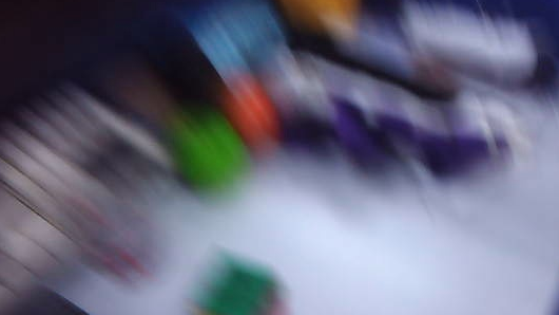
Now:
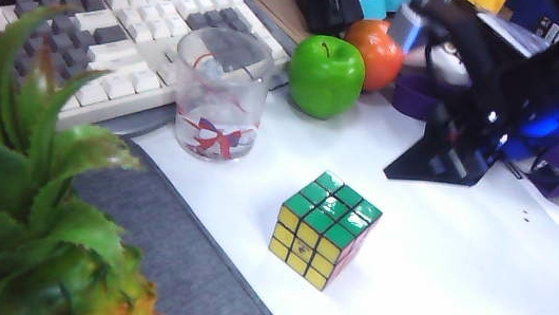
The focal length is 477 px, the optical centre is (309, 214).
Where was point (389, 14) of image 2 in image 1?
[251, 62]
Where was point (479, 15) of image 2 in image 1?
[328, 35]
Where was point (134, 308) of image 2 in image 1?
out of view
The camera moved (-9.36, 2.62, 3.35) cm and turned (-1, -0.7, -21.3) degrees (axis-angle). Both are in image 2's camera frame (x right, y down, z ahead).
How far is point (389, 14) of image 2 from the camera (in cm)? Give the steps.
Match in image 1: (251, 62)
Lens distortion: small
With the camera's turn undone = (251, 62) rotated by (1, 0.7, 21.3) degrees = (317, 43)
Disparity in x = 317 - 389 = -72 px
Pixels from centre = 317 - 309 = 8 px
Depth = (focal length * move right - pixels from centre * move ahead) / disparity = (477 * (-9.36) - 8 * 3.35) / (-72) = (-4464.72 - 26.8) / (-72) = -4491.52 / (-72) = 62.4 cm
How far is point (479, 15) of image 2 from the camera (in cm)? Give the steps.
Match in image 1: (328, 35)
Lens distortion: small
With the camera's turn undone = (328, 35) rotated by (1, 0.7, 21.3) degrees = (400, 46)
Disparity in x = 400 - 479 = -79 px
Pixels from centre = 400 - 309 = 91 px
Depth = (focal length * move right - pixels from centre * move ahead) / disparity = (477 * (-9.36) - 91 * 3.35) / (-79) = (-4464.72 - 304.85) / (-79) = -4769.57 / (-79) = 60.4 cm
